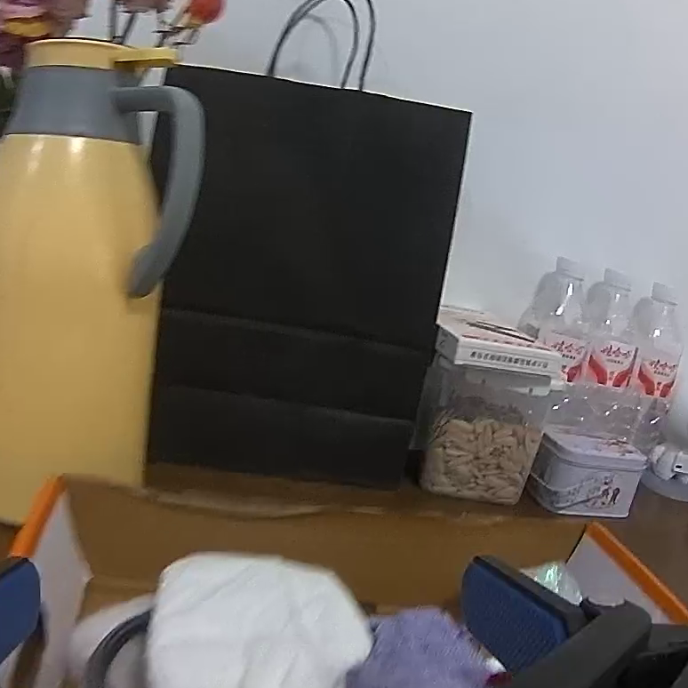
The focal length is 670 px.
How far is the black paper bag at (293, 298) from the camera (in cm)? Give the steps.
Actual size ~ 32.3 cm
Opposite edges: (271, 476), (321, 86)
Apparent size = sqrt((321 - 271)**2 + (476 - 86)**2) = 393 px
Distance from the camera = focal length * actual size / apparent size = 670 * 32.3 / 393 = 55.1 cm
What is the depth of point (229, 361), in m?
0.536
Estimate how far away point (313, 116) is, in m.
0.487
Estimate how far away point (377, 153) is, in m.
0.488
